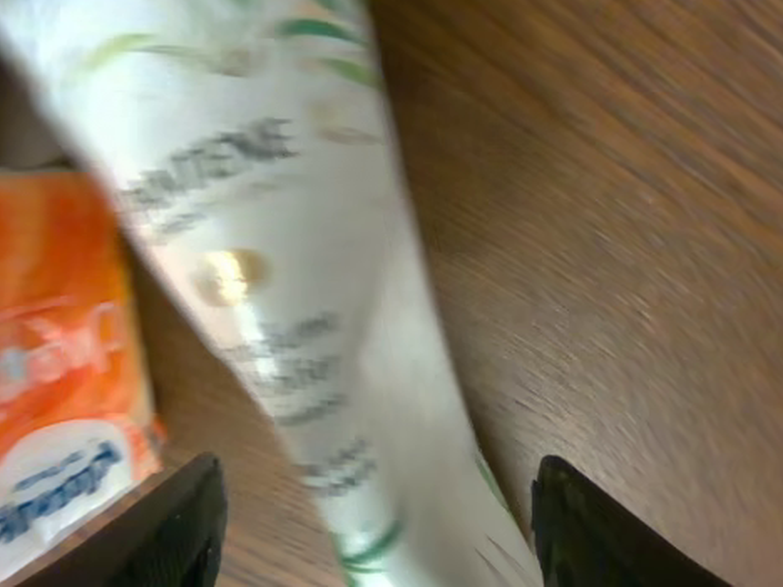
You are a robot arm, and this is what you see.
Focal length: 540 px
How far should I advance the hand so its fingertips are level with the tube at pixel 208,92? 8 millimetres
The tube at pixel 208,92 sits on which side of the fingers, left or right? left
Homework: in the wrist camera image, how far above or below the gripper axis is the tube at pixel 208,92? 64 millimetres up
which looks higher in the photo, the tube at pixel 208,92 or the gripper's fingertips the tube at pixel 208,92
